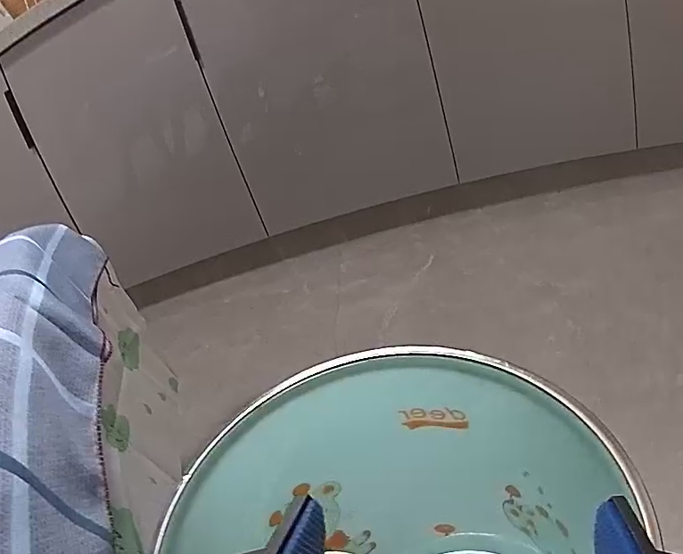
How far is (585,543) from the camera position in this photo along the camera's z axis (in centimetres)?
24.0

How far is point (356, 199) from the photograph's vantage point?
1150mm

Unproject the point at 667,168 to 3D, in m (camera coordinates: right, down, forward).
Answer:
(0.712, -0.273, 1.072)

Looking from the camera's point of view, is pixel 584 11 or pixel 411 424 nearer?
pixel 411 424

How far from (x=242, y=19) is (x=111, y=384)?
0.738 metres

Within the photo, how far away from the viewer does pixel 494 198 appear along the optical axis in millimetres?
1138

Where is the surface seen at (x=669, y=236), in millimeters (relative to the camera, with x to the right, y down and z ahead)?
(600, -96, 897)

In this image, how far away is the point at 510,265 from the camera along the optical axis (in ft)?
3.186

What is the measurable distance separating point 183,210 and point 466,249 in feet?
1.982

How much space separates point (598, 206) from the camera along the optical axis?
104.3 centimetres

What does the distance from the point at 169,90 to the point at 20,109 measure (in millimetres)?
363

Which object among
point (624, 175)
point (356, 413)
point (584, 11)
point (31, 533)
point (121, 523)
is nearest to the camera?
point (31, 533)

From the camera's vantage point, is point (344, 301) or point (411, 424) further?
point (344, 301)

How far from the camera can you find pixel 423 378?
0.860 ft

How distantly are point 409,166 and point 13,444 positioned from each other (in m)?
0.983

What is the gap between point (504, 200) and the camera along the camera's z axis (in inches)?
45.24

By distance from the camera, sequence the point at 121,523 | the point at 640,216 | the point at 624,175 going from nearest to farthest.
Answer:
the point at 121,523 < the point at 640,216 < the point at 624,175

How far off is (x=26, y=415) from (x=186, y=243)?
0.994m

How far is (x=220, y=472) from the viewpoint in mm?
256

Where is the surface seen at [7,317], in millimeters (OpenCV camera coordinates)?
(-209, 15, 296)

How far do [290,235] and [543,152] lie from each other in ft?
1.848

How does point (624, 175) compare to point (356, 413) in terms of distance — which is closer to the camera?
point (356, 413)

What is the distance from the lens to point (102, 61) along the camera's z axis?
97.8 centimetres
